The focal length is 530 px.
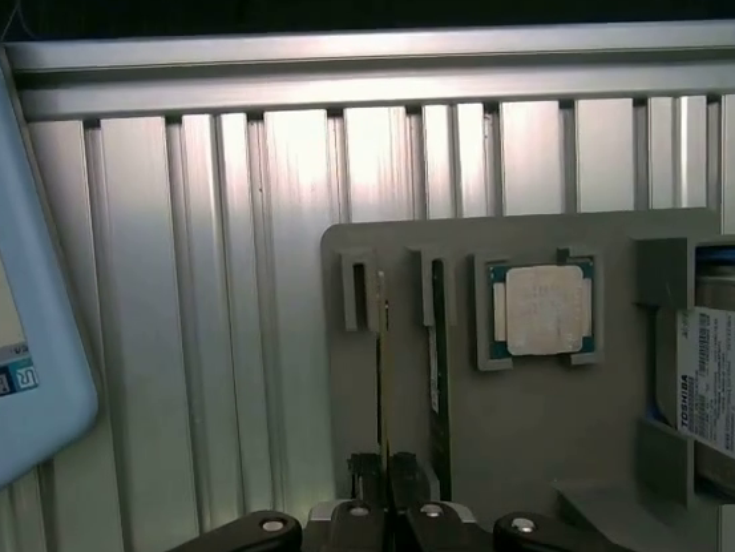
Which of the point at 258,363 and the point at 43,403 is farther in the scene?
the point at 258,363

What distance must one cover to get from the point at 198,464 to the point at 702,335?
0.249 meters

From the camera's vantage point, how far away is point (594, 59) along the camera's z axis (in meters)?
0.277

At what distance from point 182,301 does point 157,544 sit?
0.423ft

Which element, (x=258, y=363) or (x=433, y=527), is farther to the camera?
(x=258, y=363)

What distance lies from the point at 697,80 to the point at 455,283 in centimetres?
16.9

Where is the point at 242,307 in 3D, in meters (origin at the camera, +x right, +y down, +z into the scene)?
(-0.063, 0.016, 0.263)

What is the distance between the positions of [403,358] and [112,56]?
20.5cm

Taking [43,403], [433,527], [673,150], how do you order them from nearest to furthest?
[433,527] < [43,403] < [673,150]

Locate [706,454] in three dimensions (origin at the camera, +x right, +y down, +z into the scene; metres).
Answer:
(0.153, 0.080, 0.236)

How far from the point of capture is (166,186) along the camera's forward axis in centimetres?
25.7

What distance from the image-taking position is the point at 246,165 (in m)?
0.261

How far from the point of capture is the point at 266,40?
0.849 ft

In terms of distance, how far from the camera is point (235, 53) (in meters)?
0.257

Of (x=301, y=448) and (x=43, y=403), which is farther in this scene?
(x=301, y=448)

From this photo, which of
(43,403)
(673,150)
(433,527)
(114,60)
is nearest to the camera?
(433,527)

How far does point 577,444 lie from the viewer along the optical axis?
0.275 m

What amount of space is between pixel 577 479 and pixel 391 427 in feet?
0.342

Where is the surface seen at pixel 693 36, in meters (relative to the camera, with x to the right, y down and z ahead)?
(0.169, -0.124, 0.279)

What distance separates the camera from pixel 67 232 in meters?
0.253

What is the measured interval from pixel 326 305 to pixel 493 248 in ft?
0.292

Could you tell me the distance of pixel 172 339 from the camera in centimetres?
25.9

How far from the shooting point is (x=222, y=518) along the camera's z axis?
266 millimetres
